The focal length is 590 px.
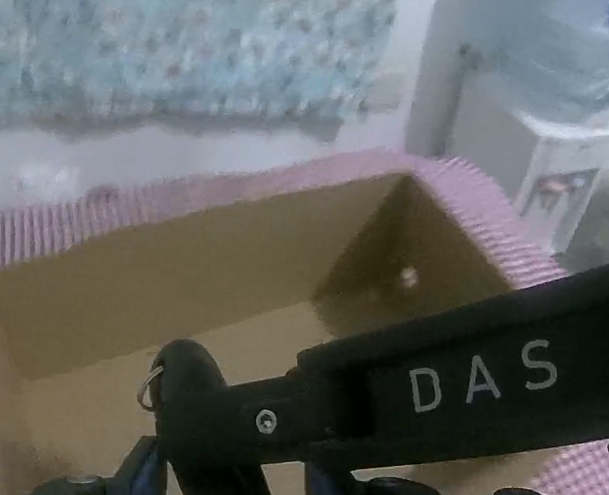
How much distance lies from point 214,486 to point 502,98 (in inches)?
41.59

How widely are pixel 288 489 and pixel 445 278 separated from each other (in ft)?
0.564

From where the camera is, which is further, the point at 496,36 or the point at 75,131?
the point at 496,36

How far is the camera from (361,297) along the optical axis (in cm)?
46.4

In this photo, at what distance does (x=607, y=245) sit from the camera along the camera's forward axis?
1325 millimetres

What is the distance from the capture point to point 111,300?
366mm

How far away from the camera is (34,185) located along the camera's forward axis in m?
0.964

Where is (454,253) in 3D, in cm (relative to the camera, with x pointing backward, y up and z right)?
(-37.9, -0.2, 9.8)

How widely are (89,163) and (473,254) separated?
0.794m

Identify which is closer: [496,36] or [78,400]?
[78,400]

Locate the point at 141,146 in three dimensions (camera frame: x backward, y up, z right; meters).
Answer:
(-0.997, 0.180, -0.279)

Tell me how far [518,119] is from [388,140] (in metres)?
0.276

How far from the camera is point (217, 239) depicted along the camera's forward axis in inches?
14.74

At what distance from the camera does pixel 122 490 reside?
10.1 centimetres

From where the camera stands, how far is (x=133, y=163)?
1.013 metres

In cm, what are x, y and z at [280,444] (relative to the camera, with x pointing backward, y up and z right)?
(-10.2, -3.5, -0.4)

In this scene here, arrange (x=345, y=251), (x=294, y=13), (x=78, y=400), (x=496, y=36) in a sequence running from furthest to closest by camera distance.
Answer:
(x=496, y=36) → (x=294, y=13) → (x=345, y=251) → (x=78, y=400)

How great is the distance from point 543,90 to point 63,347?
921mm

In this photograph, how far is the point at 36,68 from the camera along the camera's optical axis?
811 millimetres

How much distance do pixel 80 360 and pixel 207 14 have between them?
650 millimetres

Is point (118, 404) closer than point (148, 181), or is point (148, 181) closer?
point (118, 404)

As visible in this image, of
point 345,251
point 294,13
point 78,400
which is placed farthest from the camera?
point 294,13

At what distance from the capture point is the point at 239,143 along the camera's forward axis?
42.06 inches
